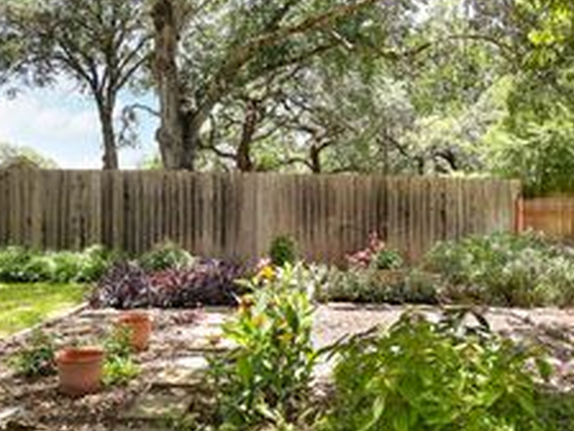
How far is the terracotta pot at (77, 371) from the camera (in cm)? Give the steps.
Edges: (80, 346), (80, 396)
True span ≈ 28.0 cm
Span in pixels = 396 − 346 = 50 px
Focal length ≈ 620 px
Distance from the camera = focal length × true span ÷ span in pixels = 620 × 28.0 ÷ 50 = 347.2 cm
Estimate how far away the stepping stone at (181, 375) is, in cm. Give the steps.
Edges: (154, 375), (203, 376)
True span ≈ 30.0 cm
Span in pixels = √((203 − 154)² + (376 − 375)²) = 49 px
Distance from the camera = focal length × true span ÷ span in pixels = 620 × 30.0 ÷ 49 = 379.6 cm
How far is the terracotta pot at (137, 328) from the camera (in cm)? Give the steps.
Edges: (136, 310), (136, 351)
True span ≈ 30.3 cm
Span in pixels = 351 − 310 = 41 px
Distance from the camera = focal length × true span ÷ span in pixels = 620 × 30.3 ÷ 41 = 458.2 cm
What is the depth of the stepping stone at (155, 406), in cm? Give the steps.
Edges: (119, 410), (187, 409)
True span ≈ 34.9 cm
Span in pixels = √((187 − 119)² + (410 − 409)²) = 68 px
Distance from the camera = focal length × true span ÷ span in pixels = 620 × 34.9 ÷ 68 = 318.2 cm
